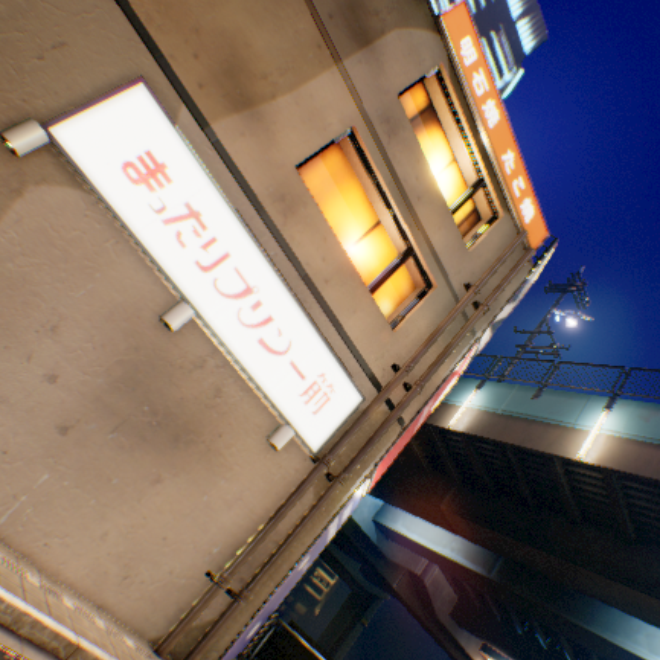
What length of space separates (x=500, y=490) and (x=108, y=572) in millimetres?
14569

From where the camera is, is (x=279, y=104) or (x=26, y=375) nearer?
(x=26, y=375)

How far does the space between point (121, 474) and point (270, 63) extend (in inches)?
272

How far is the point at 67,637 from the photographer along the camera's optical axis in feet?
18.1

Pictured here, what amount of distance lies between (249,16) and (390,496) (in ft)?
64.1

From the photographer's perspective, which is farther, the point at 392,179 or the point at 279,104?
the point at 392,179

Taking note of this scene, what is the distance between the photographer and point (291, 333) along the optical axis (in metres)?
8.59

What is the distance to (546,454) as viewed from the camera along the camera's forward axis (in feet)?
45.7

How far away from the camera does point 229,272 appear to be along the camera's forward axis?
313 inches

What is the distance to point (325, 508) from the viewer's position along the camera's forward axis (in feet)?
30.7

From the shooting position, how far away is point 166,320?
7302mm

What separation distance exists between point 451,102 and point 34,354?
31.3 ft

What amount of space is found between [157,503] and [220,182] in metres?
5.07

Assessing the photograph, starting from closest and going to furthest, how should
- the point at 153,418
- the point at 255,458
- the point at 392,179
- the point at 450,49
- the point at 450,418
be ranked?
the point at 153,418, the point at 255,458, the point at 392,179, the point at 450,49, the point at 450,418

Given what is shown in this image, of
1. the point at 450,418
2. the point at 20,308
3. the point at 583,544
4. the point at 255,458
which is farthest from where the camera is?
the point at 450,418

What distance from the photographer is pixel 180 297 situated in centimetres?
763

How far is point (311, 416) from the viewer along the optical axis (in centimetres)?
885

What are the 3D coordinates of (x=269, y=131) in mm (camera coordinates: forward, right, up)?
(8539, -953, 3268)

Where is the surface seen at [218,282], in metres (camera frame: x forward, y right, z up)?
(7.87, -1.66, 0.70)

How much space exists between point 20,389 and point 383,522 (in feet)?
78.9

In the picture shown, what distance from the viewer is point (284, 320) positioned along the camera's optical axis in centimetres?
850

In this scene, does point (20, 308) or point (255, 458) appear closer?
point (20, 308)

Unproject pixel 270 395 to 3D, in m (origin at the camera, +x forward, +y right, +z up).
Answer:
(8.39, -0.96, -1.13)
